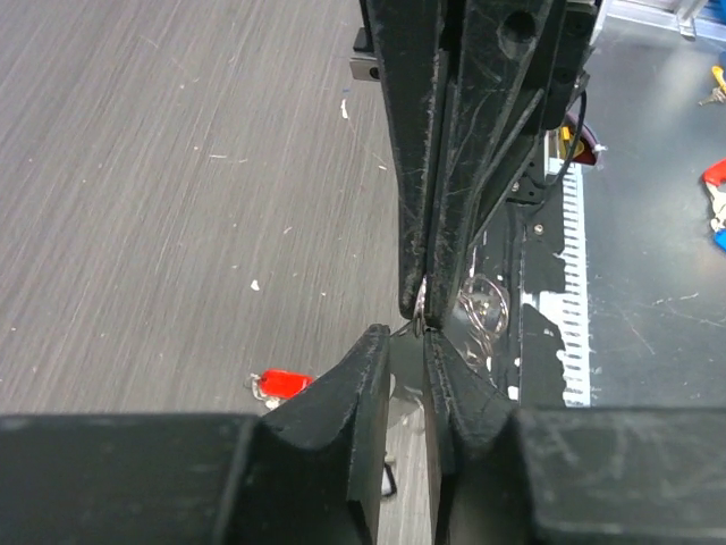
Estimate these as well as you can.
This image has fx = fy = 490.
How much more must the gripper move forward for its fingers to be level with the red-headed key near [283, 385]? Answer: 4.4 in
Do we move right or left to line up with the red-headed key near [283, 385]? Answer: Left
